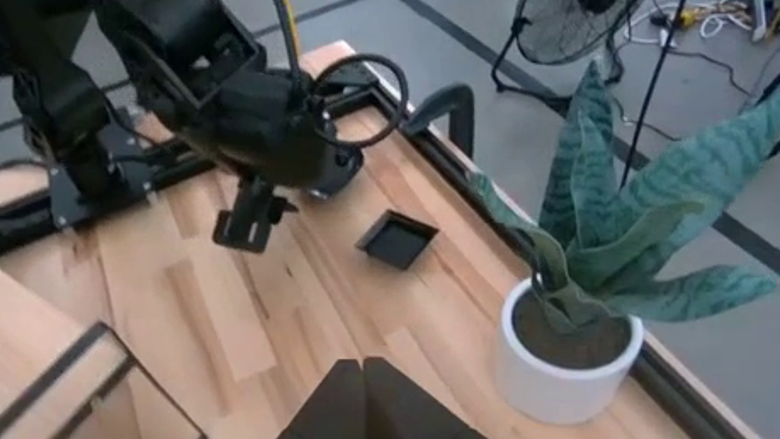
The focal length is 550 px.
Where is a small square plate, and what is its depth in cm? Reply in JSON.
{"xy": [400, 239], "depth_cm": 56.1}
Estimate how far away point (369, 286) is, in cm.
53.8
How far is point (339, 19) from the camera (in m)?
2.694
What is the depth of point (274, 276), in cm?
56.7
